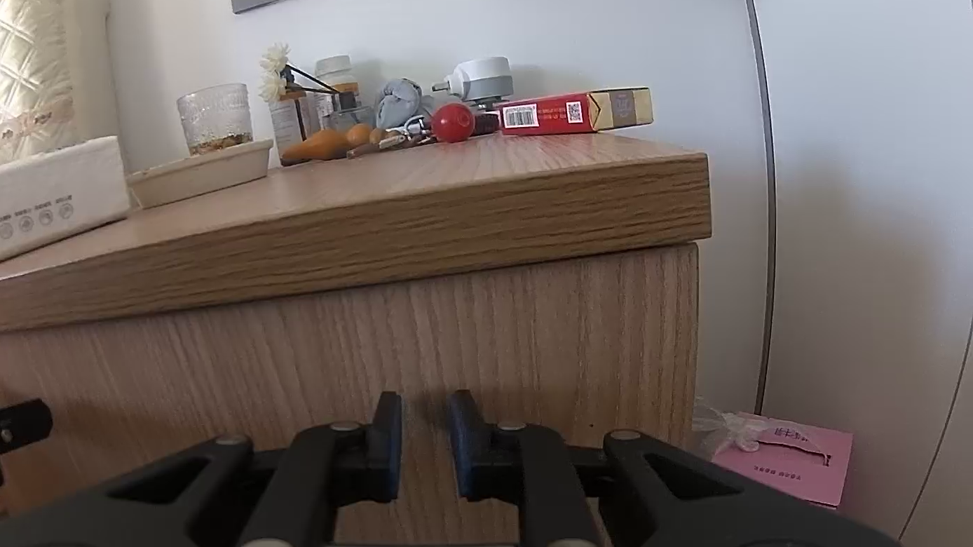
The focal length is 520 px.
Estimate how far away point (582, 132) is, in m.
0.261
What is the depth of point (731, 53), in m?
0.520
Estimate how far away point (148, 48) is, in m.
0.570
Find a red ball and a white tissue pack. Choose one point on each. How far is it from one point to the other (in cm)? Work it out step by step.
Red ball: at (453, 124), depth: about 36.2 cm
White tissue pack: at (9, 210), depth: about 24.5 cm
Offset across the image: about 28.4 cm
Depth offset = 36.2 - 24.5 = 11.7 cm
Total distance = sqrt(offset across the image^2 + depth offset^2) = sqrt(28.4^2 + 11.7^2) = 30.7 cm
